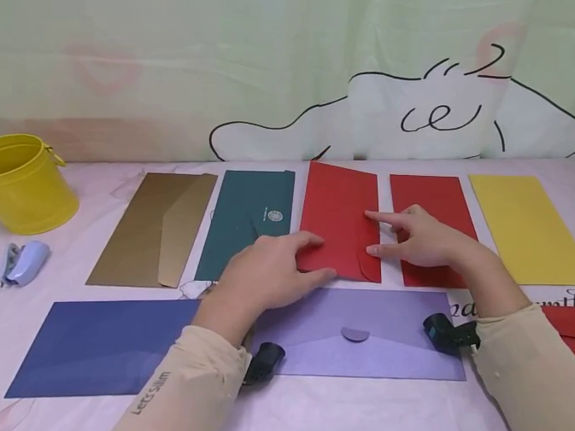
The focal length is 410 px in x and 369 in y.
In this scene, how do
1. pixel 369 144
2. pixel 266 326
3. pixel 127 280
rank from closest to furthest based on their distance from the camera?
1. pixel 266 326
2. pixel 127 280
3. pixel 369 144

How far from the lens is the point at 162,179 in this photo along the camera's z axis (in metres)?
0.642

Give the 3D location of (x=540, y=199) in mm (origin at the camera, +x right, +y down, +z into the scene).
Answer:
(378, -25, 578)

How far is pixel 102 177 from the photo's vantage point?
25.72 inches

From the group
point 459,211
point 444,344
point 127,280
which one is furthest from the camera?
point 459,211

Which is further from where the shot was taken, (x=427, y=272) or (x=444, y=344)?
(x=427, y=272)

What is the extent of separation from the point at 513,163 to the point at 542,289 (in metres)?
0.275

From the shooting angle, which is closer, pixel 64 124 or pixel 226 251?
pixel 226 251

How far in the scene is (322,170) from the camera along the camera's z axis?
0.622m

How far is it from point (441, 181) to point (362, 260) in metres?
0.217

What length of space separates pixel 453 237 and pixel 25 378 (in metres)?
0.453

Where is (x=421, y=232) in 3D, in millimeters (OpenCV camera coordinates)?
(151, 22, 451)

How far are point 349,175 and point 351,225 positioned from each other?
11.5 centimetres

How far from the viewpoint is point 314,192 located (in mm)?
587

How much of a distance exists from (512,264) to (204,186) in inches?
17.39

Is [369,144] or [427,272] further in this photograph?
[369,144]

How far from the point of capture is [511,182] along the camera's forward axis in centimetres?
60.9

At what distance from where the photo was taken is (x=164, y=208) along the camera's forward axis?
0.586m

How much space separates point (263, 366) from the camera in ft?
1.321

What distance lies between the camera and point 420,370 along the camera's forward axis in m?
0.415

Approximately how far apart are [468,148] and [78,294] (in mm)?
594

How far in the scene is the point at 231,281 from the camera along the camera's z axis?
0.405m

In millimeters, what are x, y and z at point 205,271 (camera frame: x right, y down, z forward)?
(-100, 76, 526)
